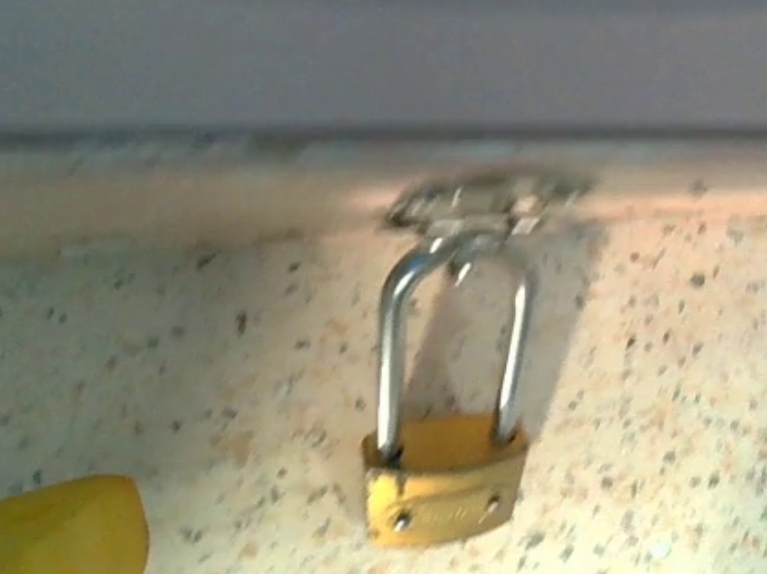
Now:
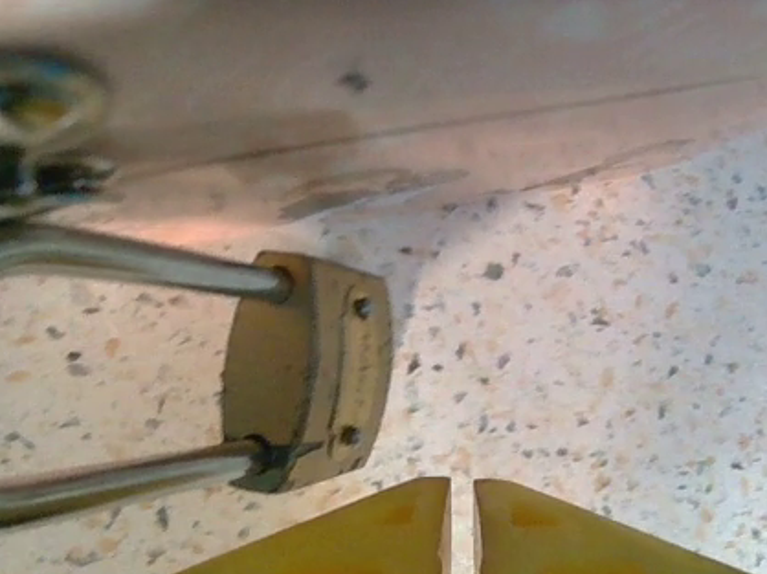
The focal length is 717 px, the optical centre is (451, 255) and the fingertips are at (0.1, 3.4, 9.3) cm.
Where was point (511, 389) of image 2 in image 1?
[700, 370]
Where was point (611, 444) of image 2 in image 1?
out of view
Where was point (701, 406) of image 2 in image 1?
out of view
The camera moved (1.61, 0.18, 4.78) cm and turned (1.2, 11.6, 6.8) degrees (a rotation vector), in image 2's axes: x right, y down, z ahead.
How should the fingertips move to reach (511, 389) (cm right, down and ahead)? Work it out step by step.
In image 1: (700, 370)
Lens distortion: small
Corrected for the turn = (700, 370) rotated by (-1.2, -11.6, -6.8) degrees = (559, 359)
Parallax in x = 559 - 511 = 48 px
Pixels from centre = 559 - 451 = 108 px
Depth = (focal length * move right - pixels from centre * move ahead) / parallax = (717 * 1.61 - 108 * 4.78) / 48 = (1154.37 - 516.24) / 48 = 638.13 / 48 = 13.3 cm
Right of the camera = (x - centre x) * depth / focal length = (511 - 451) * 13.3 / 717 = 1.1 cm
Down from the camera = (y - centre y) * depth / focal length = (389 - 255) * 13.3 / 717 = 2.5 cm
Offset = (right, down, depth) - fingertips = (1.1, 2.5, 13.3) - (0.1, 3.4, 9.3) = (1.0, -0.9, 4.0) cm
Would the fingertips close on that exact spot? no
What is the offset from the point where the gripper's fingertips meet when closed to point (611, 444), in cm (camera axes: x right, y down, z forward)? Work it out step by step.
In image 1: out of view, so can't triangulate
Estimated depth ≈ 13.5 cm
Right of the camera = (x - centre x) * depth / focal length = (611 - 451) * 13.5 / 717 = 3.0 cm
Down from the camera = (y - centre y) * depth / focal length = (444 - 255) * 13.5 / 717 = 3.6 cm
Offset = (right, down, depth) - fingertips = (3.0, 3.6, 13.5) - (0.1, 3.4, 9.3) = (2.9, 0.2, 4.2) cm
Would the fingertips close on that exact spot? no
